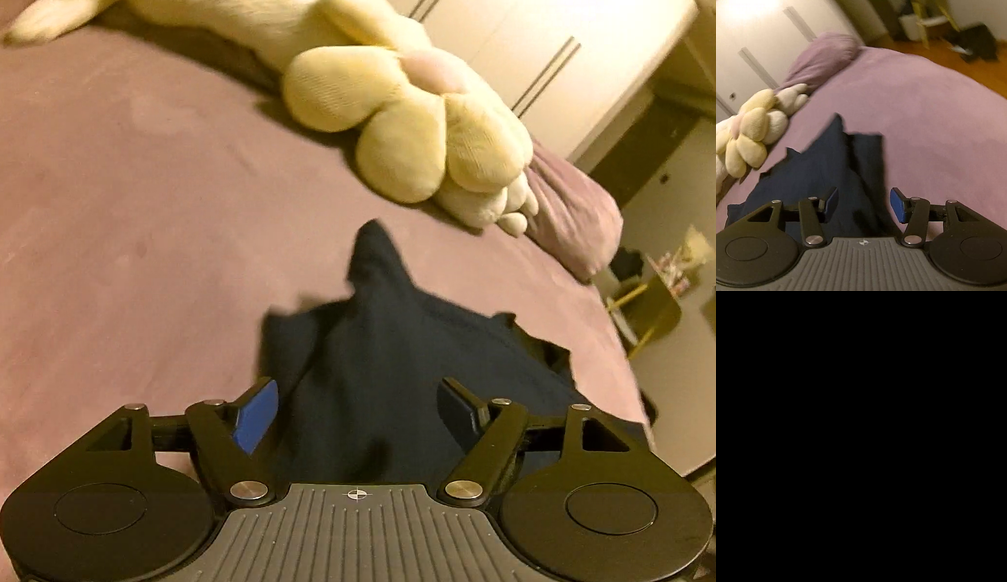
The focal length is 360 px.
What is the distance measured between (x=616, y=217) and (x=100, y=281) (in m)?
1.16

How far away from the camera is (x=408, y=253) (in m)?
0.48

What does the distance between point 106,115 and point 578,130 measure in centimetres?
231.8

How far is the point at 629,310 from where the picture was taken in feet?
6.64

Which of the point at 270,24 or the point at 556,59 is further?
the point at 556,59

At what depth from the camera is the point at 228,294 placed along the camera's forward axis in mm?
279

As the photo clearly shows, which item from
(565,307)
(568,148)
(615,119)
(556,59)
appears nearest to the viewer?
(565,307)

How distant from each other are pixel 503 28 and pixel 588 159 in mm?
2337

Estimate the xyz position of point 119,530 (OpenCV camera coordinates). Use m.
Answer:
(-0.040, 0.040, 0.042)

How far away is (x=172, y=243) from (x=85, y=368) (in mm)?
134

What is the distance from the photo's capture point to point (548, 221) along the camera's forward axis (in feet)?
2.72

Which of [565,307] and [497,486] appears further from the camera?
[565,307]

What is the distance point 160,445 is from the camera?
8.1 centimetres

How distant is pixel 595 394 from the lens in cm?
50.9

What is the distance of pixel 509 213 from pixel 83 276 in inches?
31.28

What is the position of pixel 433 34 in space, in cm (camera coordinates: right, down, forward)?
(43.0, -143.2, 165.0)

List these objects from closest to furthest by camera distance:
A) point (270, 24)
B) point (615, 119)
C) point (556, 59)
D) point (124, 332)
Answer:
1. point (124, 332)
2. point (270, 24)
3. point (556, 59)
4. point (615, 119)

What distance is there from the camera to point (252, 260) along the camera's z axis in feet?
1.05

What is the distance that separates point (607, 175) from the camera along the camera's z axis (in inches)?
116.81

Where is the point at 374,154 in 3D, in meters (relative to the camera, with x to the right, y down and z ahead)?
(0.026, -0.215, 0.552)

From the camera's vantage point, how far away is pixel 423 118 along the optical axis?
0.54 meters

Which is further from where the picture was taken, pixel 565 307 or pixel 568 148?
pixel 568 148

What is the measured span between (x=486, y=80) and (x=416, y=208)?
5.571 feet
